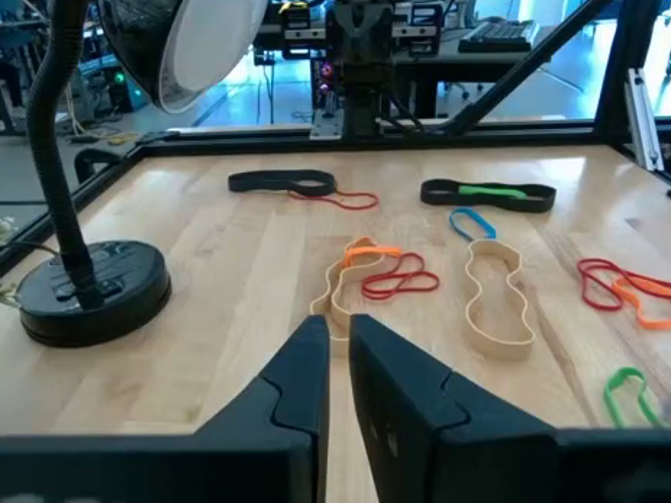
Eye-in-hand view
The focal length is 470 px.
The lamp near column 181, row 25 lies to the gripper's left.
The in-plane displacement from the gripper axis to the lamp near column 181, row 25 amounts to 3 in to the left and 3 in up.
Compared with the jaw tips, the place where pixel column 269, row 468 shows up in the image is lower.
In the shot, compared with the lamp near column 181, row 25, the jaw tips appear lower.
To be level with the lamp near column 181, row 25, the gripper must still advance 7 in.
